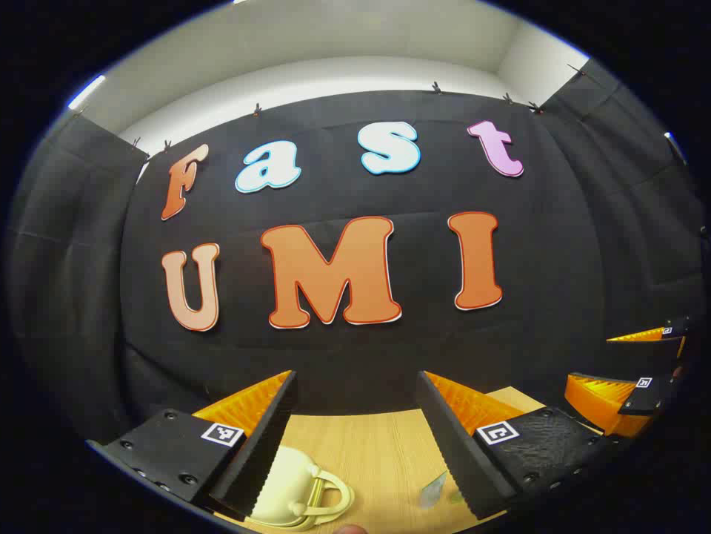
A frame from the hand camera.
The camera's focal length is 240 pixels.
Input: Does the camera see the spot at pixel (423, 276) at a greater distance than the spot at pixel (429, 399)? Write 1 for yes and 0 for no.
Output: 1
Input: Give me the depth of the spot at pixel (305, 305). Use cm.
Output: 66.4
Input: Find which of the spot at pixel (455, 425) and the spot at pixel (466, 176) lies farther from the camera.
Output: spot at pixel (466, 176)
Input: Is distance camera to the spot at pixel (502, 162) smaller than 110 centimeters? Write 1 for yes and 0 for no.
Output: 1
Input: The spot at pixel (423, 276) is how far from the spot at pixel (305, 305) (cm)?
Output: 35.3
